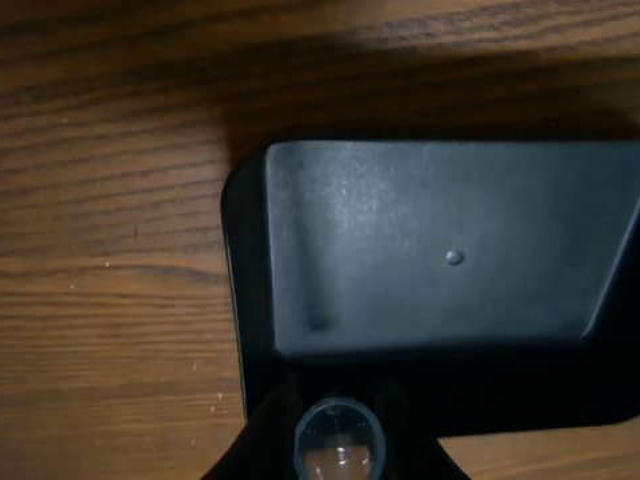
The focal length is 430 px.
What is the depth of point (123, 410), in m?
0.215
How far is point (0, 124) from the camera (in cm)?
14.7
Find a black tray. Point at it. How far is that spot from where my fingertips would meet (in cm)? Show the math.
Where the fingertips would meet: at (337, 401), depth ~ 9.6 cm
Black tray: at (498, 274), depth ~ 19.6 cm
Forward = object depth - fingertip depth = 19.6 - 9.6 = 10.0 cm
Right of the fingertips ~ 7.3 cm
Down from the fingertips ~ -2.1 cm
Straight-line distance = sqrt(forward**2 + right**2 + down**2) = sqrt(10.0**2 + 7.3**2 + (-2.1)**2) = 12.6 cm
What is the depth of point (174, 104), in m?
0.149
